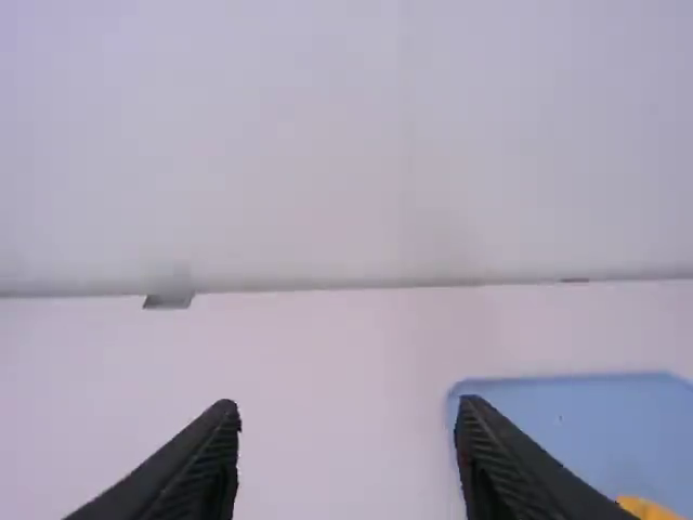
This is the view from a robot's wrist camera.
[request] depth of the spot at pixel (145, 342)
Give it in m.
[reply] 0.526 meters.
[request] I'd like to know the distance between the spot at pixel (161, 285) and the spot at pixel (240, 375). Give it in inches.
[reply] 8.9 inches.
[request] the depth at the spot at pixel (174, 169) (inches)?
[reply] 20.5 inches.
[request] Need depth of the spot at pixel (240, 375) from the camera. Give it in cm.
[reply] 48.6 centimeters.
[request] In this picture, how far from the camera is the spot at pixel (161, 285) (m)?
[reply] 0.623 meters.
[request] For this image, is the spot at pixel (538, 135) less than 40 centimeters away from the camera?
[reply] No.
